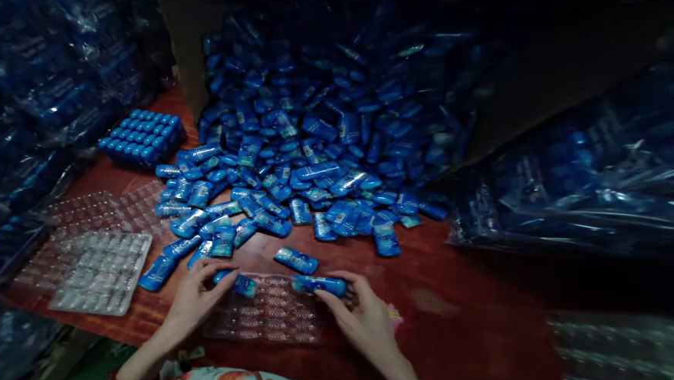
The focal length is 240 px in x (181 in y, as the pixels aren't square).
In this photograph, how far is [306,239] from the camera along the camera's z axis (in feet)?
1.447

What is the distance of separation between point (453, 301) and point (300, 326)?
24.6 cm

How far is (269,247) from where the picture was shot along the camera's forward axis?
0.407 meters

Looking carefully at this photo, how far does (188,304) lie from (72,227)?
294mm

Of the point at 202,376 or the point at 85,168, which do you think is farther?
the point at 85,168

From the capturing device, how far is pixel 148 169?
1.358 ft

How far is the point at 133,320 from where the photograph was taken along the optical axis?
0.264 m

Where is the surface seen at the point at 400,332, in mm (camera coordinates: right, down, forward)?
(90, 285, 398)

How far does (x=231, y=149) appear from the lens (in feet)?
1.508

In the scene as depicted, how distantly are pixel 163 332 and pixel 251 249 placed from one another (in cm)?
21.3

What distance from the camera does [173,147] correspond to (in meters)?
0.464

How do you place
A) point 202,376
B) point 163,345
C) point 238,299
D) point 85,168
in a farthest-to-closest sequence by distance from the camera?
point 85,168, point 238,299, point 202,376, point 163,345

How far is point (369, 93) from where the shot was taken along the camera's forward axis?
50.8 cm

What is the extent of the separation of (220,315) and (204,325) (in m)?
0.029

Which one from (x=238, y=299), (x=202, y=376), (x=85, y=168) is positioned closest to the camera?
(x=202, y=376)

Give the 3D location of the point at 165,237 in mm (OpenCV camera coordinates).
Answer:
(-297, 111, 352)

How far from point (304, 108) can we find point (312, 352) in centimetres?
54.1

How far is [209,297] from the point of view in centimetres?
25.0

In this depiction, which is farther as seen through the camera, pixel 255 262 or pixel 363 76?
pixel 363 76

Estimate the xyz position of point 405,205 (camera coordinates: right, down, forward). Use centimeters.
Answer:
(11.0, 4.0, 50.8)

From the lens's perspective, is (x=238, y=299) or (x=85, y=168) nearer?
(x=238, y=299)

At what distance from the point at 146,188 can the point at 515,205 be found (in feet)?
1.893

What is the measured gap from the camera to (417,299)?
43.4 centimetres
